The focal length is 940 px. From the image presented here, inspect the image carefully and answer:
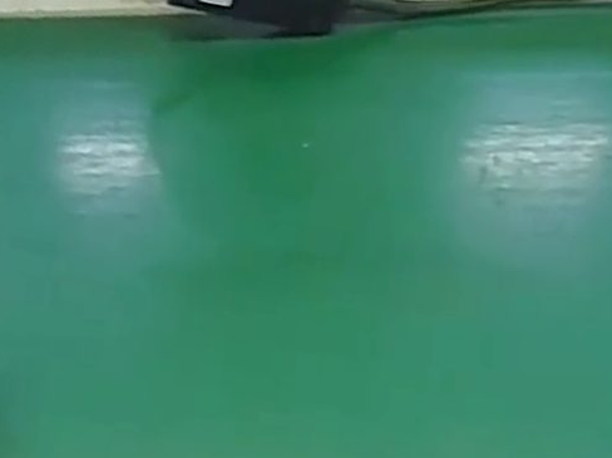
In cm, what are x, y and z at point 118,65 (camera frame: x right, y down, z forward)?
(-14.5, -12.6, 71.8)

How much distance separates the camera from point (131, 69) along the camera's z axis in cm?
72.0

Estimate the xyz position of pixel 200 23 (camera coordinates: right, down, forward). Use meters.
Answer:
(-0.080, -0.154, 0.702)

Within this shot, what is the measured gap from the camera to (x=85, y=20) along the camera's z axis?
70.5cm

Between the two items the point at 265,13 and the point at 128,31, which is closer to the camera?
the point at 265,13

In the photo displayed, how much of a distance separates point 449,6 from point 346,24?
2.89 inches

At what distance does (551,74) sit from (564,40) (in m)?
0.026

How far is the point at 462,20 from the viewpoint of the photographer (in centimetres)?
67.7

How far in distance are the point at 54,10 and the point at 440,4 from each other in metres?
0.285

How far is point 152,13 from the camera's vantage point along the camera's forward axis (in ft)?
2.279

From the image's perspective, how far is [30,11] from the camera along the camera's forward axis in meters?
0.692

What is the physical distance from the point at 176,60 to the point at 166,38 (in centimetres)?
1.9

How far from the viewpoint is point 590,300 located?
70.5 cm

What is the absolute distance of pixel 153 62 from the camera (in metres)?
0.718

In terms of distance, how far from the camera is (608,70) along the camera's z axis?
0.682 m

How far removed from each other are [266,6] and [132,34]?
0.133 meters

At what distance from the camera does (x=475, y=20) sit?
2.219 ft

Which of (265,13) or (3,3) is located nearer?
(265,13)

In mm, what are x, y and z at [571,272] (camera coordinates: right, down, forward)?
(198, 33, 713)

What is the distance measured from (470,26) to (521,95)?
6.5 cm
